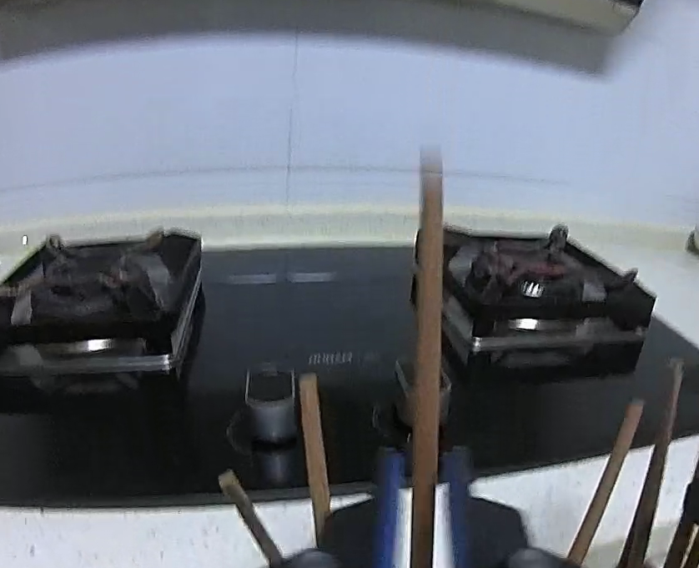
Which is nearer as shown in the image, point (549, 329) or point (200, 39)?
point (549, 329)

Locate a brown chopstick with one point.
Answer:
(428, 392)

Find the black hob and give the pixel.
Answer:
[301, 367]

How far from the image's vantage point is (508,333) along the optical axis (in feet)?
1.49

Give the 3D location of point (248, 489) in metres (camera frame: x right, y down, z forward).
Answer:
(-0.063, 0.120, 0.286)

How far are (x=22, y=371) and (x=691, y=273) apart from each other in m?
0.95

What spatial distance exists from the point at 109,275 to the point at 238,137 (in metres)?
0.34

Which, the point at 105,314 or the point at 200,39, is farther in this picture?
the point at 200,39

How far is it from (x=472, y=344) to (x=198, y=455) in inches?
10.15

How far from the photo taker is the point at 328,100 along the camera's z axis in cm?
70.9

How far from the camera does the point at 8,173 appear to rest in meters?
0.66

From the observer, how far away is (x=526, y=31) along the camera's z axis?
2.306ft

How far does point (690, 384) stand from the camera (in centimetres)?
39.7

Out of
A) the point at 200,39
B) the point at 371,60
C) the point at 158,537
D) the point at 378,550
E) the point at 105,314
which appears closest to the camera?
the point at 378,550

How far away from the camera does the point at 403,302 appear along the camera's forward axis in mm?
540

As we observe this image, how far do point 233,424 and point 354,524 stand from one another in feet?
0.87

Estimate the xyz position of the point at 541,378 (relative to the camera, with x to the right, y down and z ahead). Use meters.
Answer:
(0.163, 0.079, 0.410)

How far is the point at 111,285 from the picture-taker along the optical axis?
0.42m

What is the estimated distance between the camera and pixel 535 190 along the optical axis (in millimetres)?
811
